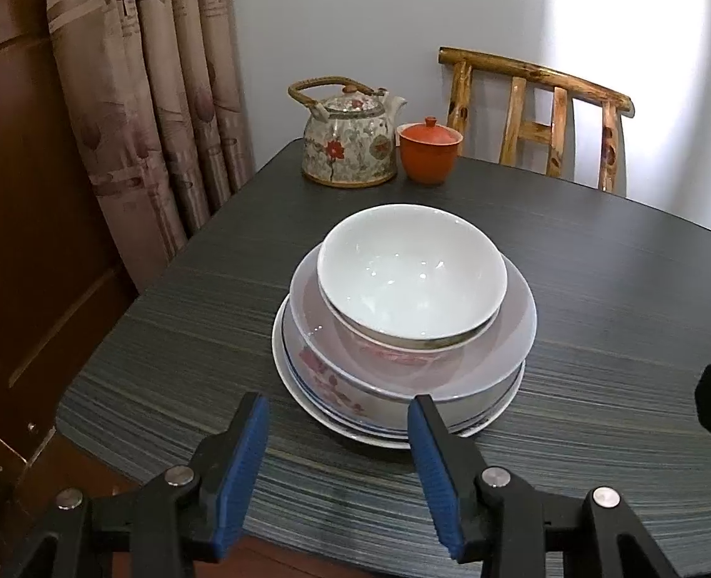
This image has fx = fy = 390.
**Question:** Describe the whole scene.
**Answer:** Dishes are stacked near the front of a dark table with a streaky, wood-like surface, and a teapot and a lidded cup stand farther back. A wooden chair is behind the table against a pale wall, and a patterned curtain hangs on the left. Two gripper fingers with blue pads reach in from the bottom.

**Question:** How far away does the dark table at (625, 305) sit from the point where this was shot?
**Answer:** 34.2 cm

**Question:** Which of the spot at (206, 287) and the spot at (385, 104) is at the front, depth-wise?
**Answer:** The spot at (206, 287)

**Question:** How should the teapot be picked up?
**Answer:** Lift it gently by the arched handle on top and keep it level so the lid stays on.

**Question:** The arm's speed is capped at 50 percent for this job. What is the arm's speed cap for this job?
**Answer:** 50 percent

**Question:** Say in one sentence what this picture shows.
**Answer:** A stack of bowls and plates sits on a dark table, with a floral teapot and an orange lidded cup behind it.

**Question:** Tell me which of the white bowl at (409, 273) and the plates at (381, 423) sits nearer to the lens.
**Answer:** The plates

